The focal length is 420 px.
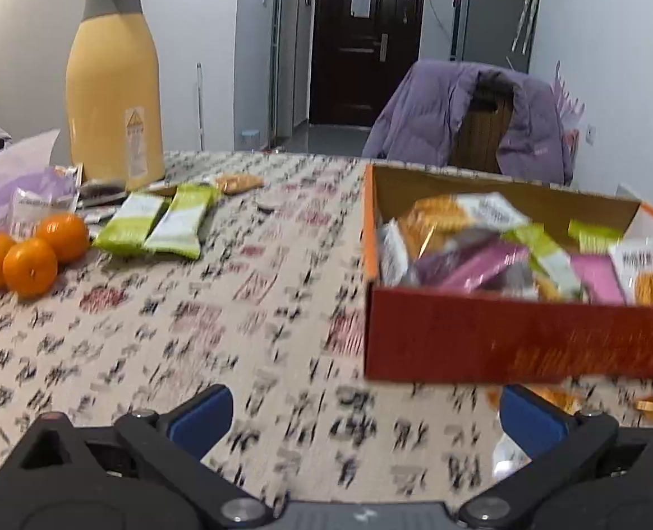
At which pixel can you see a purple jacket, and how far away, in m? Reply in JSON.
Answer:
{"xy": [531, 129], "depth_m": 1.068}

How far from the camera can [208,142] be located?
2742 millimetres

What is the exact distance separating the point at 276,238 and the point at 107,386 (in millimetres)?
226

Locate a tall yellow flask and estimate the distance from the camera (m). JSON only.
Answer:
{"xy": [114, 80], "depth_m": 0.453}

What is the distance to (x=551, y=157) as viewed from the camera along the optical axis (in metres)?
1.082

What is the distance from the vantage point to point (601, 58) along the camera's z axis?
1472mm

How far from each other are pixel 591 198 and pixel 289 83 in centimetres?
389.5

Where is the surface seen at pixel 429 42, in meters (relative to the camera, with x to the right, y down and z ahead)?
(1.082, -2.487, 4.091)

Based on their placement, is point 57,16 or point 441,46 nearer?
point 57,16

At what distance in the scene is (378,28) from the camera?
410.0 cm

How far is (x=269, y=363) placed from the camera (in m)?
0.257

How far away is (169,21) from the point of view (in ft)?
7.647

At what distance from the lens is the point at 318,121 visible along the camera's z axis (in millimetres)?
4674

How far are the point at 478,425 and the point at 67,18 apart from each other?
11.650 ft

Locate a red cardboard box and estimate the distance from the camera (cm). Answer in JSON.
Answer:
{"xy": [540, 344], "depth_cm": 21.6}

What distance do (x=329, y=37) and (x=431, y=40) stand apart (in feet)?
3.709

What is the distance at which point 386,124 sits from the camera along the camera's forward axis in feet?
3.910

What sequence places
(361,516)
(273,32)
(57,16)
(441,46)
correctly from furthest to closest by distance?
1. (441,46)
2. (273,32)
3. (57,16)
4. (361,516)

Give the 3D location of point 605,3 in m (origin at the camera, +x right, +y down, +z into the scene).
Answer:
(1.255, -1.261, 1.347)

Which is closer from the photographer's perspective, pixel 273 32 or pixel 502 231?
pixel 502 231
